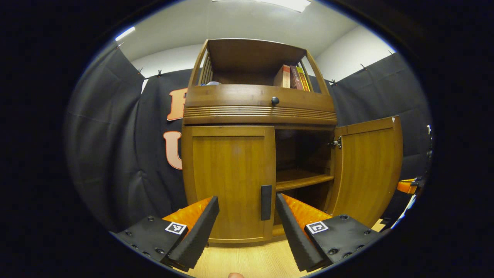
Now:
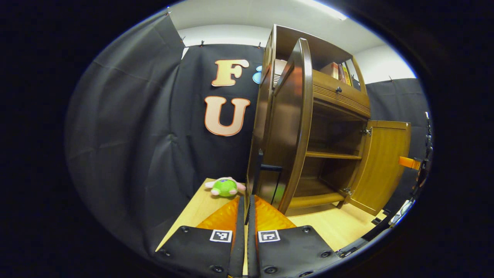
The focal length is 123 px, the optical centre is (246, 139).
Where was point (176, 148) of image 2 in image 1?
[148, 183]
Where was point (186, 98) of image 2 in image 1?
[148, 134]
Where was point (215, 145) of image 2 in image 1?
[180, 179]
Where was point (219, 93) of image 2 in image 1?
[175, 127]
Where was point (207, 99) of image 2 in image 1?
[164, 134]
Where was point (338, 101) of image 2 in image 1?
[277, 116]
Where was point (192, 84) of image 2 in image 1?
[152, 119]
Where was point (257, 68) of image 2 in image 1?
hidden
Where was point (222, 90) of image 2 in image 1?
[178, 123]
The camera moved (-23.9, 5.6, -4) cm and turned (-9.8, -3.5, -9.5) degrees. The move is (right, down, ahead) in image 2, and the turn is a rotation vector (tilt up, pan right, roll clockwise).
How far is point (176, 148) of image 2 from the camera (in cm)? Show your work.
Match in image 1: (148, 183)
Lens distortion: too large to triangulate
Depth ≈ 78.5 cm
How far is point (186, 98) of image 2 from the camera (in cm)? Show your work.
Match in image 1: (148, 134)
Lens distortion: too large to triangulate
Depth ≈ 79.0 cm
